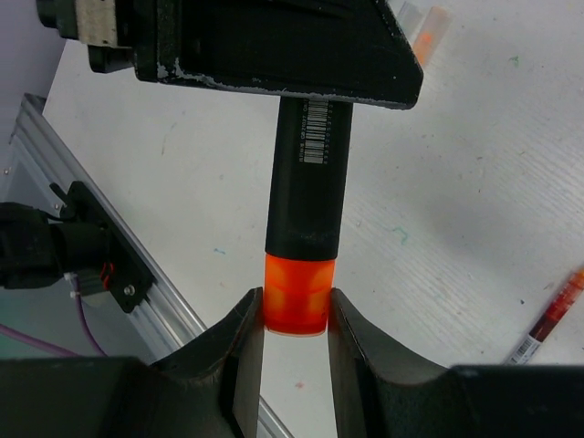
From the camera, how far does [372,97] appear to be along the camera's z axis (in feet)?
0.371

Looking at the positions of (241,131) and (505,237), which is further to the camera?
(241,131)

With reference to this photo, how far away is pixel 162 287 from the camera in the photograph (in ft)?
1.436

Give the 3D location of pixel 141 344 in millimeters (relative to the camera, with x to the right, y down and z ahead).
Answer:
(-204, 155, 461)

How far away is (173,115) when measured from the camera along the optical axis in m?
0.416

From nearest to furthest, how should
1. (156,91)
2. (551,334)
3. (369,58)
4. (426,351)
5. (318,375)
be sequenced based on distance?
(369,58), (551,334), (426,351), (318,375), (156,91)

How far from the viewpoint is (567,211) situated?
238mm

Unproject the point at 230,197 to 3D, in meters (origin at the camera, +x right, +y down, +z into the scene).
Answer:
(-0.073, -0.029, 0.380)

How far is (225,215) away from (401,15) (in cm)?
24.6

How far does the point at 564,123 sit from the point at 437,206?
0.318 ft

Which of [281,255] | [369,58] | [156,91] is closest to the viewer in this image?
[369,58]

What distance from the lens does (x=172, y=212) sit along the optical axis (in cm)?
42.6

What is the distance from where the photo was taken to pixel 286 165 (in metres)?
0.124

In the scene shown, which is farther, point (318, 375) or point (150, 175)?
point (150, 175)

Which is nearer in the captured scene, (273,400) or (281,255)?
(281,255)

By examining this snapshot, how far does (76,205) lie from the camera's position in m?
0.505

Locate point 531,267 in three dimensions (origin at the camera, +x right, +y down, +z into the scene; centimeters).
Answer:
(16.3, 3.0, 24.9)

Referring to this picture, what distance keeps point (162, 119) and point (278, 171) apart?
13.91 inches

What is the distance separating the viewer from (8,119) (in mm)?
578

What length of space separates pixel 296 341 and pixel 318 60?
294 mm

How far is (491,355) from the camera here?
26.5 centimetres

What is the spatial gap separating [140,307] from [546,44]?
486 millimetres

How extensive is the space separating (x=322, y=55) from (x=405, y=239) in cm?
21.3
